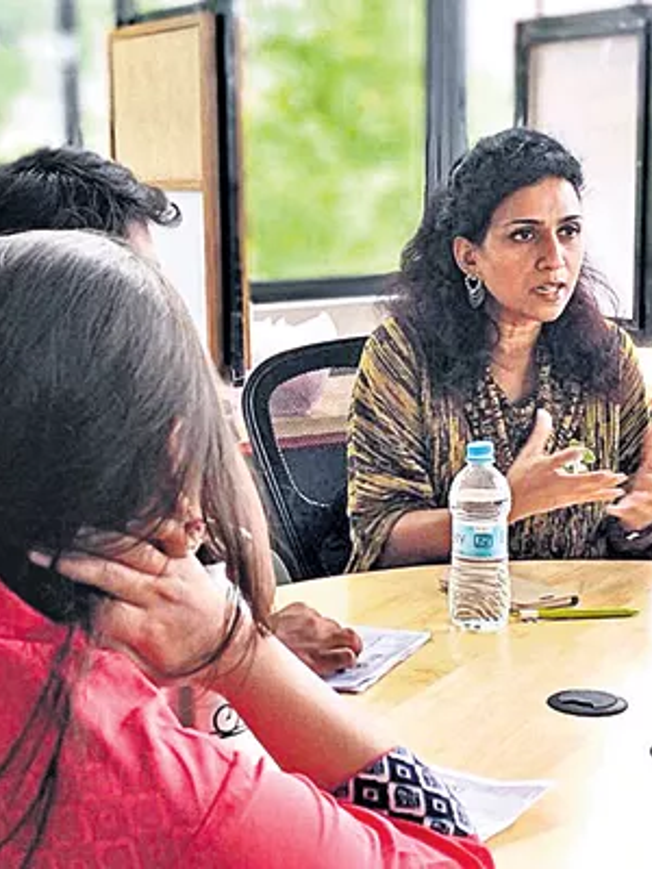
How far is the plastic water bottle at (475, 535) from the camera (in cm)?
182.3
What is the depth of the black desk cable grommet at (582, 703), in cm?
149.2
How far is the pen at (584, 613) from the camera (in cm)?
181.7
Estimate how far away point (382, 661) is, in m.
1.666
